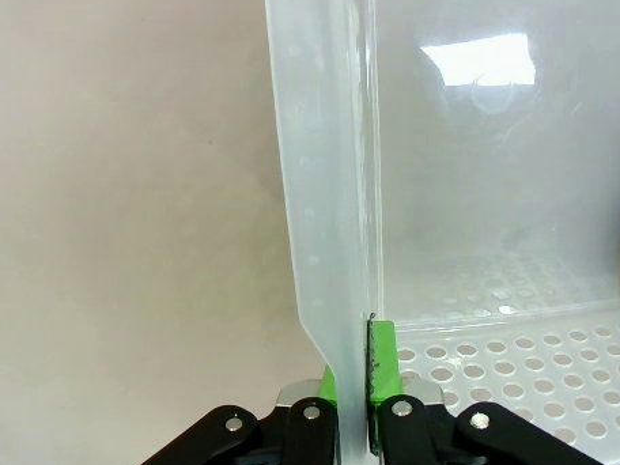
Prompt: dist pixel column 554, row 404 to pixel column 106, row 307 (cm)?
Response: 20.4

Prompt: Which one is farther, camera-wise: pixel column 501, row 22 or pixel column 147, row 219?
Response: pixel column 147, row 219

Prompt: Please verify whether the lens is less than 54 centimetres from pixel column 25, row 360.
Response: Yep.

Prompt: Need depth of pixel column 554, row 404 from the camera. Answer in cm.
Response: 16.9

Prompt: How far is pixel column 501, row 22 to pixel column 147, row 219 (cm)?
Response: 15.7

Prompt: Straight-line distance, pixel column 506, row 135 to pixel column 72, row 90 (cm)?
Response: 17.0

